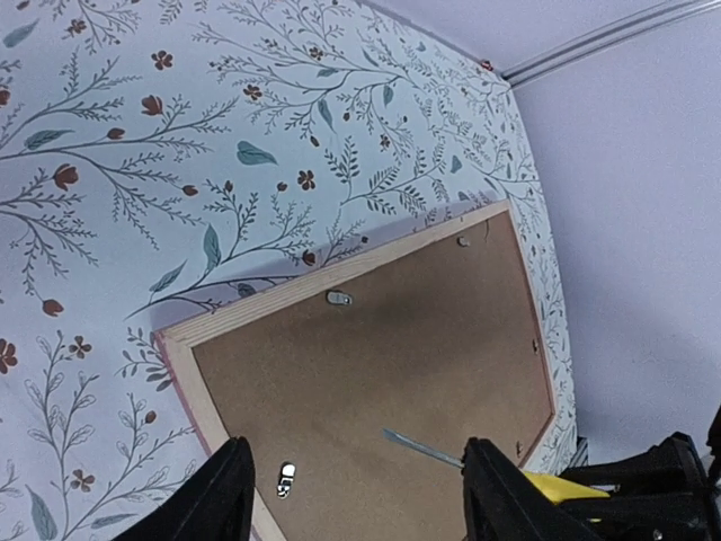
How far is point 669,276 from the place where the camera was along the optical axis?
0.491 meters

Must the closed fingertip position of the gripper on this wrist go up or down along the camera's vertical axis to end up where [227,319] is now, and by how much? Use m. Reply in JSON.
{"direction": "up", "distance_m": 0.021}

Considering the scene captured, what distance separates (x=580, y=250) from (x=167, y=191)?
0.647m

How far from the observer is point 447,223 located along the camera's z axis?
0.364 m

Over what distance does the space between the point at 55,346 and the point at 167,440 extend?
8.2 cm

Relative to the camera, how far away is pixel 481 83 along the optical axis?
0.536 meters

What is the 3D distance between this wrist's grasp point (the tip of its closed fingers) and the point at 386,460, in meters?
0.209

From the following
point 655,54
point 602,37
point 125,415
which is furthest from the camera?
point 602,37

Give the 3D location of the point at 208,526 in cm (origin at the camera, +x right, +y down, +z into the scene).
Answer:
(-3.2, 5.6, 6.5)

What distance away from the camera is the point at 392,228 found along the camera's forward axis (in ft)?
1.111

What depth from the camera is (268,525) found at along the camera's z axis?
0.648 ft

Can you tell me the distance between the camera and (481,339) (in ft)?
1.249

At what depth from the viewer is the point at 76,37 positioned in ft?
0.582

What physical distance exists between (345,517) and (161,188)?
0.258 m

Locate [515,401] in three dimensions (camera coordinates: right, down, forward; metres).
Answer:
(0.189, 0.163, 0.414)

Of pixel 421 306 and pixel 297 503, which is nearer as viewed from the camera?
pixel 297 503

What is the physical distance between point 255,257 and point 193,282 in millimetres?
47

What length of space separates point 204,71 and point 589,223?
0.629 m

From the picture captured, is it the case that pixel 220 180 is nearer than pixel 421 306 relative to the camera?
Yes

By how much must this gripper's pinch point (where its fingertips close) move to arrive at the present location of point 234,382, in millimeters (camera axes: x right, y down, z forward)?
(-72, 17, 118)

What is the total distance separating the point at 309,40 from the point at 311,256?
205 mm

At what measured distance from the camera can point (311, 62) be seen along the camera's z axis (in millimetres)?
311

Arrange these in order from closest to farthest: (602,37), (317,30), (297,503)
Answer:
(297,503) < (317,30) < (602,37)

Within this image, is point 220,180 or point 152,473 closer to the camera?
point 152,473

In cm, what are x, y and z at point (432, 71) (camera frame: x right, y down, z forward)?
(9.5, -24.7, 44.1)

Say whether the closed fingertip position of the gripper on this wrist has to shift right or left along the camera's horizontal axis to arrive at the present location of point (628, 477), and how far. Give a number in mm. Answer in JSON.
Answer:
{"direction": "right", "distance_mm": 151}

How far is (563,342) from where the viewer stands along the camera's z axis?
57.9 centimetres
